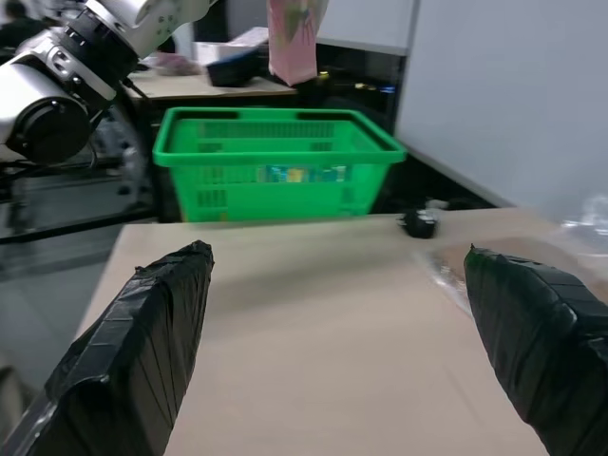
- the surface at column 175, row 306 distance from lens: 2.9in
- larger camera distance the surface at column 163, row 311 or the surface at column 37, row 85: the surface at column 37, row 85
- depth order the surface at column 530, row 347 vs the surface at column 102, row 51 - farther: the surface at column 102, row 51
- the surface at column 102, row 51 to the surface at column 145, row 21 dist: 1.7in
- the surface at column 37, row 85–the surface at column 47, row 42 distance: 1.5in
